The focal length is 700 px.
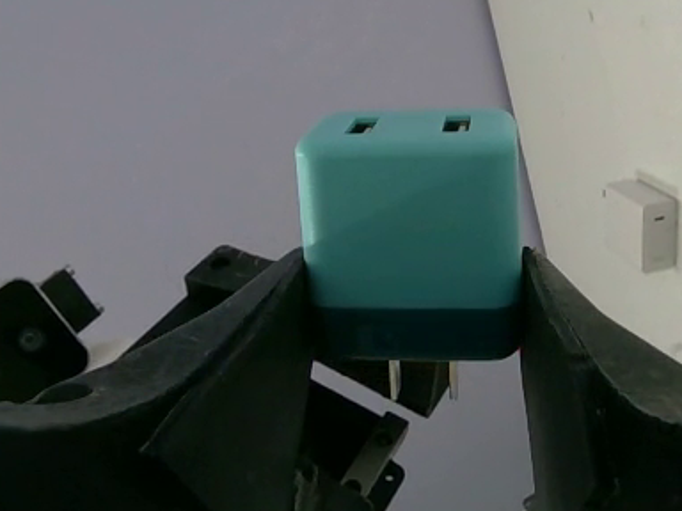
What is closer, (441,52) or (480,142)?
(480,142)

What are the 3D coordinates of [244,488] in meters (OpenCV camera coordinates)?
(-0.012, 0.031, 0.098)

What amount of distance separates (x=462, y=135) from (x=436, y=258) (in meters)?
0.023

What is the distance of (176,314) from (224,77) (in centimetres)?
54.1

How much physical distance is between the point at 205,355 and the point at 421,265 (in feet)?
0.150

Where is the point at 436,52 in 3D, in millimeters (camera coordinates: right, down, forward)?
(108, -232, 774)

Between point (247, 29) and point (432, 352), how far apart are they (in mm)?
689

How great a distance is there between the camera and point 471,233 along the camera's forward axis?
12.2 centimetres

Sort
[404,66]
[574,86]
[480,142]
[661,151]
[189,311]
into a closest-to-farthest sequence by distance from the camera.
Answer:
[480,142], [189,311], [661,151], [574,86], [404,66]

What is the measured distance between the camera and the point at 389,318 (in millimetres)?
132

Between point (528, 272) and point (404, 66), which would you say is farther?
point (404, 66)

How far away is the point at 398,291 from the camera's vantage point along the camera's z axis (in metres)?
0.130

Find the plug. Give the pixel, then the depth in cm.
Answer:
(407, 217), 12.4 cm

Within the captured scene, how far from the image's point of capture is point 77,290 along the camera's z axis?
0.888ft

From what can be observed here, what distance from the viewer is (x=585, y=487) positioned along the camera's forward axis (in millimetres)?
80

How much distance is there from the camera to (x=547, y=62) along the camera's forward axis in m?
0.642

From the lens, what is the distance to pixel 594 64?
55.1 centimetres

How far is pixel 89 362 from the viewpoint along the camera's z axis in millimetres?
268
